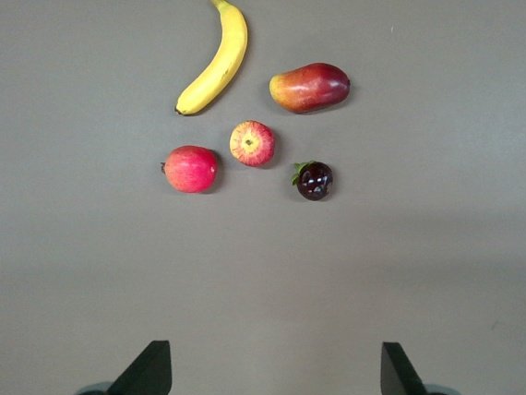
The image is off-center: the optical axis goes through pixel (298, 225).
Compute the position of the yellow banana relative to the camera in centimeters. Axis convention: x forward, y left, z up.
(55.2, 13.0, 22.7)
